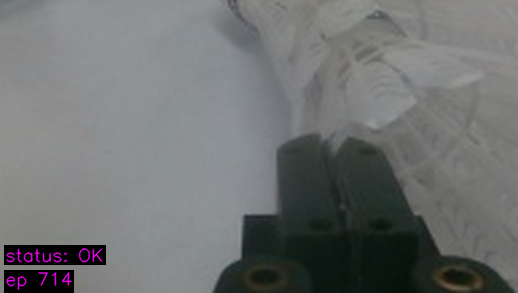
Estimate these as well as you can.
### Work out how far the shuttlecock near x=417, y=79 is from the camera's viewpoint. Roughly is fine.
12 centimeters

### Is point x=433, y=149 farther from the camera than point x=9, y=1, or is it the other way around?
point x=9, y=1

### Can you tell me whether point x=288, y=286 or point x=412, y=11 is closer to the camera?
point x=288, y=286

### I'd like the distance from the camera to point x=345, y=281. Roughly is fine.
8 centimeters

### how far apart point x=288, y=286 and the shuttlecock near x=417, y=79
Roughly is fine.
6 centimeters

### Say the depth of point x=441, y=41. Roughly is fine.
14 centimeters

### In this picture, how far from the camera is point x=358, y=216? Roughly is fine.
8 centimeters

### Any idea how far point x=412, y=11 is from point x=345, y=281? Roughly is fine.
8 centimeters

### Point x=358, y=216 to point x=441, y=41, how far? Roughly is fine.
7 centimeters

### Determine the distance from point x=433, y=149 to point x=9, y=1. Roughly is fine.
19 centimeters

